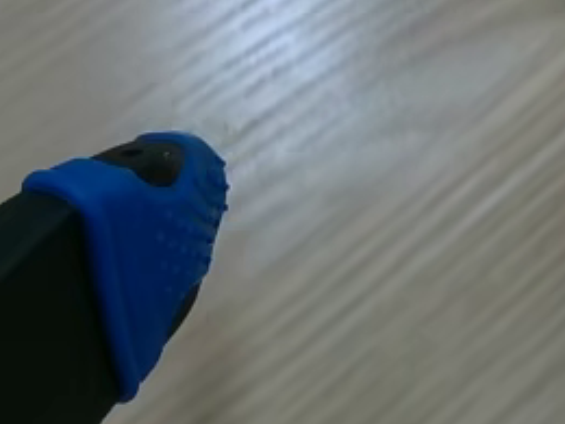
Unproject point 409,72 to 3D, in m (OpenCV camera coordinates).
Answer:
(0.026, -0.028, 0.169)

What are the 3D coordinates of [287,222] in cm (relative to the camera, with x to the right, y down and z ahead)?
(0.1, 0.2, 16.3)

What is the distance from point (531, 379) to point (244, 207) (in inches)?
2.43

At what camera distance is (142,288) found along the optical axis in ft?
0.359

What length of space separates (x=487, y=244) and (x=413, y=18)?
0.049 m

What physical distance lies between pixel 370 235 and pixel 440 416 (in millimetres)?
35

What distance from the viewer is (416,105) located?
0.550 ft

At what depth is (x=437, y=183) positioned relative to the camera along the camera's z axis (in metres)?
0.164

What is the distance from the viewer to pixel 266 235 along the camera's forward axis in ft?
0.533

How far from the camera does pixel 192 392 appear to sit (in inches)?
6.15

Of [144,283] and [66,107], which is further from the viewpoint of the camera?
[66,107]

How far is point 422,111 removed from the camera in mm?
167

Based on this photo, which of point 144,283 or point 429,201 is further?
point 429,201

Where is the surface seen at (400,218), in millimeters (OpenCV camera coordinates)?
(23, 1, 162)

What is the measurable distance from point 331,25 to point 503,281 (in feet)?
0.202

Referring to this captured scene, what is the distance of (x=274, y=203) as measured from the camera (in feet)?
0.537

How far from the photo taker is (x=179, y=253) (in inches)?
4.55

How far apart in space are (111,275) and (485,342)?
8.0 centimetres

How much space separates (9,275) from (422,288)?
0.289 feet

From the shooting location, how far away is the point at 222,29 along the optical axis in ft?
0.566
